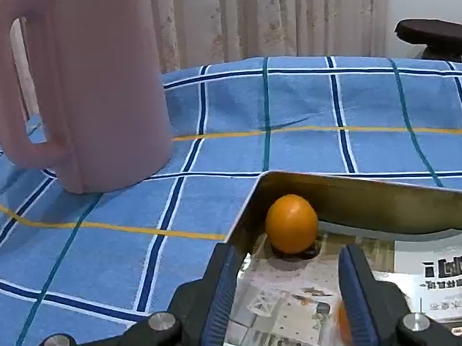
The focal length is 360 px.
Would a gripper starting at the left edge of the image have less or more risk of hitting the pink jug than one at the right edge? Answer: More.
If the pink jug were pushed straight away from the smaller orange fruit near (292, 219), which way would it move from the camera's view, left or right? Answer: Left.
